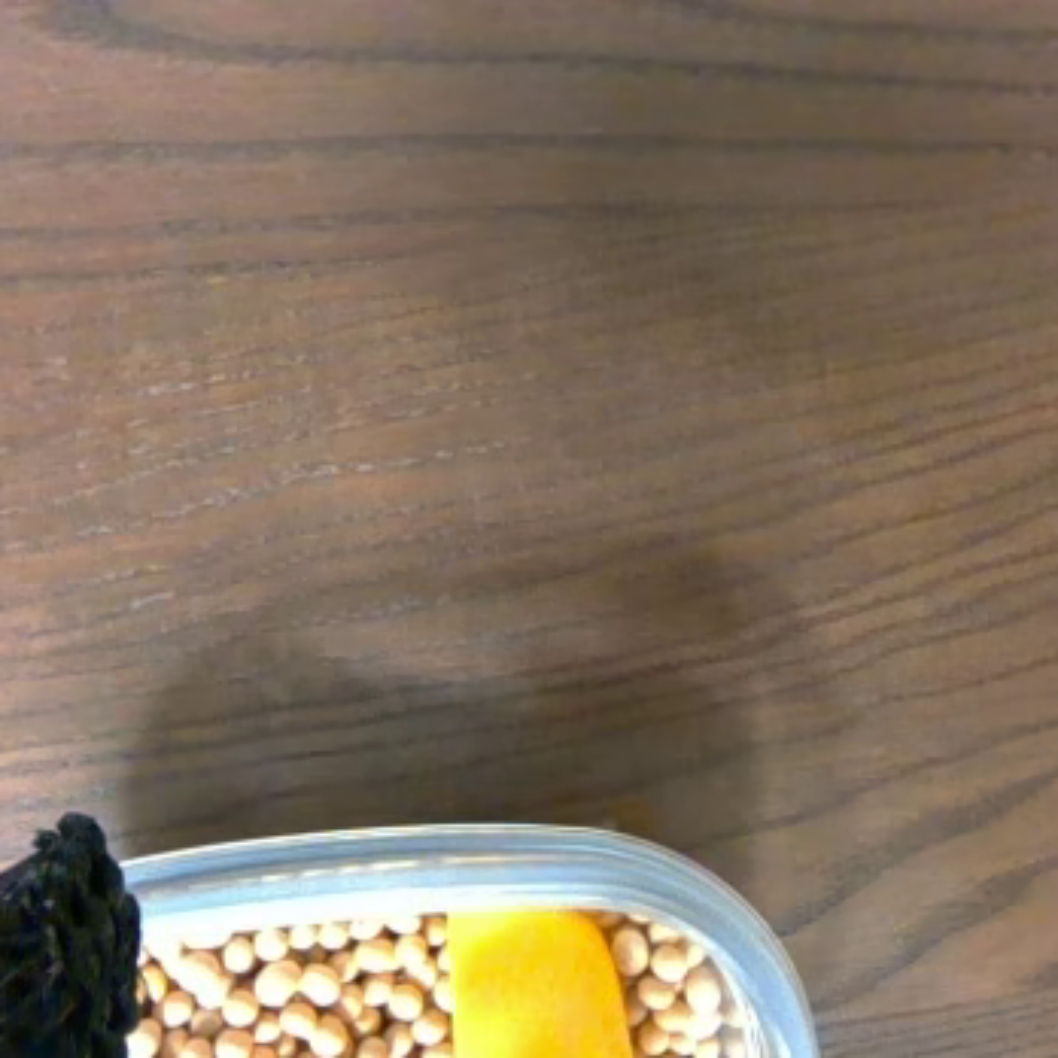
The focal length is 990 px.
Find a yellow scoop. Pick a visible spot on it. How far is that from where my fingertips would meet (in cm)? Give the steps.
Where the fingertips would meet: pixel (590, 905), depth: about 9.5 cm
Yellow scoop: pixel (536, 989), depth: about 17.0 cm
Forward = object depth - fingertip depth = 17.0 - 9.5 = 7.5 cm
Right of the fingertips: about -1.0 cm
Down from the fingertips: about 4.2 cm
Distance = sqrt(forward^2 + right^2 + down^2) = sqrt(7.5^2 + (-1.0)^2 + 4.2^2) = 8.7 cm
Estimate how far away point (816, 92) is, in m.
0.240
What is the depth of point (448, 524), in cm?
23.4
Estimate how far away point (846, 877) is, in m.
0.238
